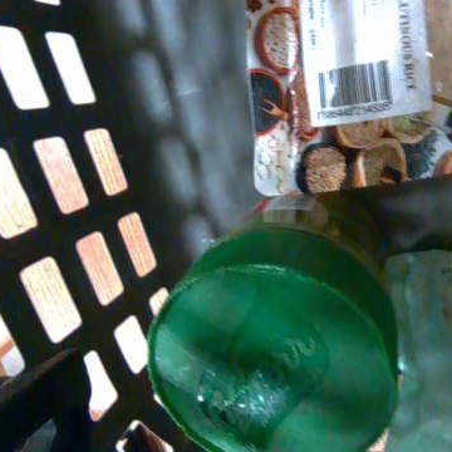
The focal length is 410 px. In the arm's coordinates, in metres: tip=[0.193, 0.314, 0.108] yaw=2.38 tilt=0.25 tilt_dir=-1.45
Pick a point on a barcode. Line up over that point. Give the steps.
Barcode: pixel (357, 83)
Spot straight below the gripper: (286, 353)
Offset right in the picture ≈ 0.012 m
Offset up in the picture ≈ 0.065 m
Picture right, in the arm's axes = (cos(yaw), sin(yaw)) = (cos(2.38), sin(2.38)) = (-0.724, 0.690)
Picture up, in the arm's axes = (-sin(yaw), cos(yaw)) = (-0.690, -0.724)
Move = offset right × picture right + offset up × picture up = 0.012 × (-0.724, 0.690) + 0.065 × (-0.690, -0.724) = (-0.054, -0.039) m
Goal = tip + move = (0.193, 0.314) + (-0.054, -0.039) = (0.139, 0.275) m
Distance to move = √((-0.054)² + (-0.039)²) = 0.067 m
Lined up to begin with (within 0.02 m)? 0.067 ≥ 0.02, so no
